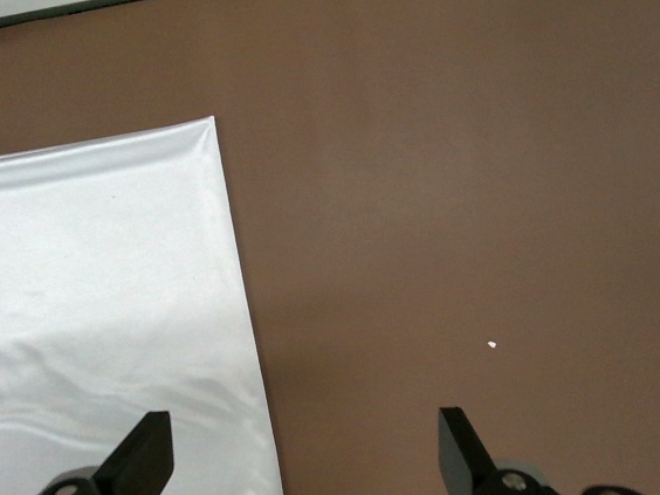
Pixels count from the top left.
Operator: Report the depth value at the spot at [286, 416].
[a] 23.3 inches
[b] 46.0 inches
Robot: a
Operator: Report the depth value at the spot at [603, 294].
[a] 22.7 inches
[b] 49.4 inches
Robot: a
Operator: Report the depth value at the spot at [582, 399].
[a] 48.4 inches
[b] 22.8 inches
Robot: b
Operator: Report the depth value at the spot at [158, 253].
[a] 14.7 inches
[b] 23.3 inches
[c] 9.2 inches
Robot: b
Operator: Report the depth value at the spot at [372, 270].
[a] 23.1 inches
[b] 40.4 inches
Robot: a
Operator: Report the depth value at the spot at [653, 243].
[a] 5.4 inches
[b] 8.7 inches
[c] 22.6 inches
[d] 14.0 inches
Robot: c
